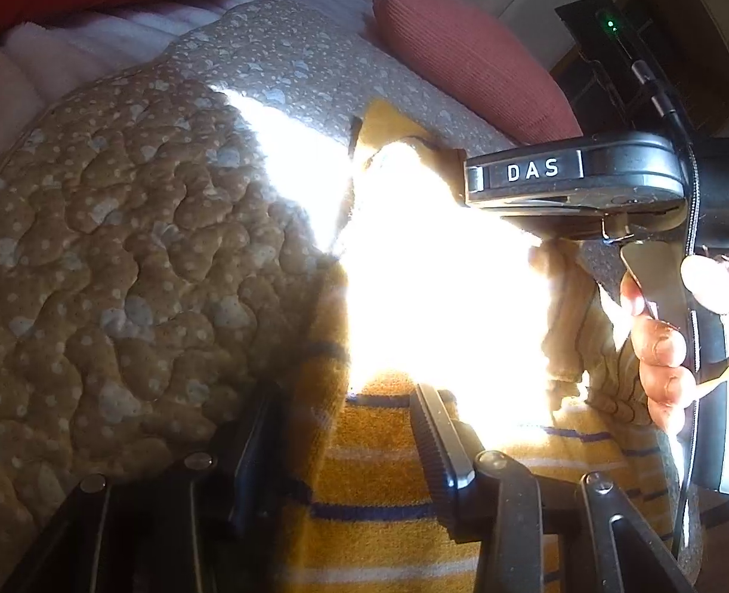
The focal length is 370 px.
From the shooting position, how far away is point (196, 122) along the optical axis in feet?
0.514

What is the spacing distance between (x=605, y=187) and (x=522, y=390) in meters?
0.117

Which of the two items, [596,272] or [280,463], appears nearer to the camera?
[280,463]

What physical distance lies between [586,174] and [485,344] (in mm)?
100

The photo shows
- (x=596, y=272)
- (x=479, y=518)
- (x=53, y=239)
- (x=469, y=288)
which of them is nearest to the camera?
(x=479, y=518)

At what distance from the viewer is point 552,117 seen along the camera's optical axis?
1.549 ft

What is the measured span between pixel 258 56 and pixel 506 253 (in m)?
0.242

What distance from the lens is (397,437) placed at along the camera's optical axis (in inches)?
4.58

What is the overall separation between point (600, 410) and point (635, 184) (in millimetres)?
190

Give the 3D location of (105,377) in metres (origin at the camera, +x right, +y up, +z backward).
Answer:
(-0.072, -0.023, -0.082)

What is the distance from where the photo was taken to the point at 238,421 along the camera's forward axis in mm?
92

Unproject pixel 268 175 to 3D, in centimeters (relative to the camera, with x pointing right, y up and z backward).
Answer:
(-4.6, 5.8, -16.7)

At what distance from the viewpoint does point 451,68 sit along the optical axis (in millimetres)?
439

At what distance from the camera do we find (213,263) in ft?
0.408

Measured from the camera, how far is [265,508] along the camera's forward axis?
0.284ft

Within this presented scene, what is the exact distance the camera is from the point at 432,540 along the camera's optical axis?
96 mm

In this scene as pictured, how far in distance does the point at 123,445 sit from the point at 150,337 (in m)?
0.034

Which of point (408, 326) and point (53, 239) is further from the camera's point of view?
point (408, 326)

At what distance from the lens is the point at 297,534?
0.083 m

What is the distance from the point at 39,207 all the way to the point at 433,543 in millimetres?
176

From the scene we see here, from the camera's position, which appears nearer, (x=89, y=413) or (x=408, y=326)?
(x=89, y=413)

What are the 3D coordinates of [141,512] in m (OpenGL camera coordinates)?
(-0.049, -0.048, -0.060)

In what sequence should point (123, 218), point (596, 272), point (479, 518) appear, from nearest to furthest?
1. point (479, 518)
2. point (123, 218)
3. point (596, 272)
